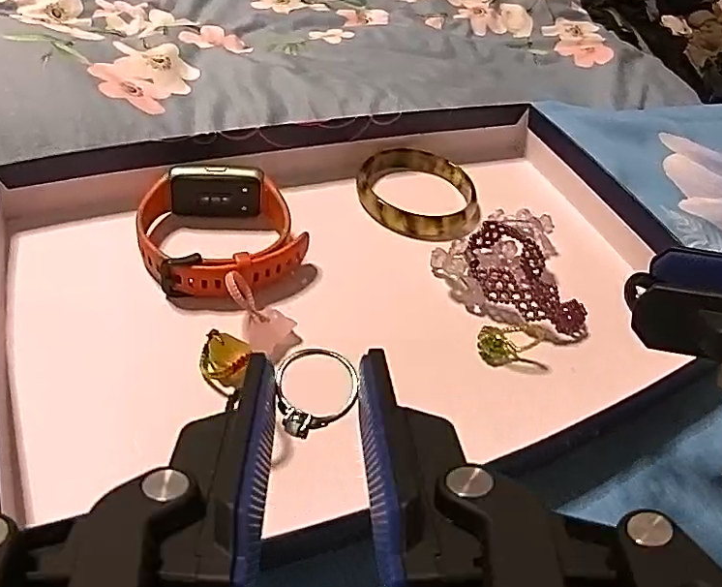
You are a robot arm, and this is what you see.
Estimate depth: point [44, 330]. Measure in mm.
206
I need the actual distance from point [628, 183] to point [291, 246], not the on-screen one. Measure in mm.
231
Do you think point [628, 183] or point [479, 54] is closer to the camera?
point [628, 183]
